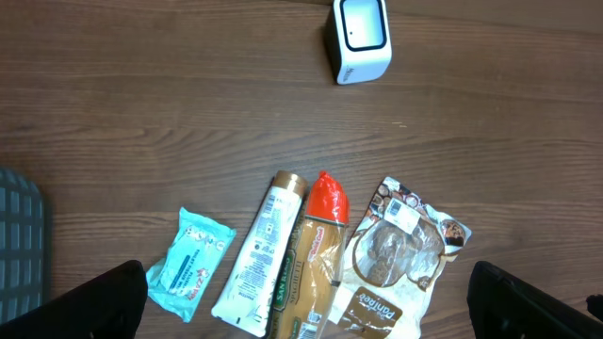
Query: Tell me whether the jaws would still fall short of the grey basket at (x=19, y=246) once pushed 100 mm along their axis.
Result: yes
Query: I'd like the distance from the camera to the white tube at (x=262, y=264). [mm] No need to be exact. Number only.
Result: 402
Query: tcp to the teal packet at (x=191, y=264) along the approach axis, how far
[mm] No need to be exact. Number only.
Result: 227
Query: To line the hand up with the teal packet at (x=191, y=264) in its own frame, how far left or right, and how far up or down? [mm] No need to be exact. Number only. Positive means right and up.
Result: (-142, -208)
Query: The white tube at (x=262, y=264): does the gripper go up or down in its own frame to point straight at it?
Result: down
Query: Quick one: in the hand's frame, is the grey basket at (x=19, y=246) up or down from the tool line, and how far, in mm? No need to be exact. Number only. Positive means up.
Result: -135
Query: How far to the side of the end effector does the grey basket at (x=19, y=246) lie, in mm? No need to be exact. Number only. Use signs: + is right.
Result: -291
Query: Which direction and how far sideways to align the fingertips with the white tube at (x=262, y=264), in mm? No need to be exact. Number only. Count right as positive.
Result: -53
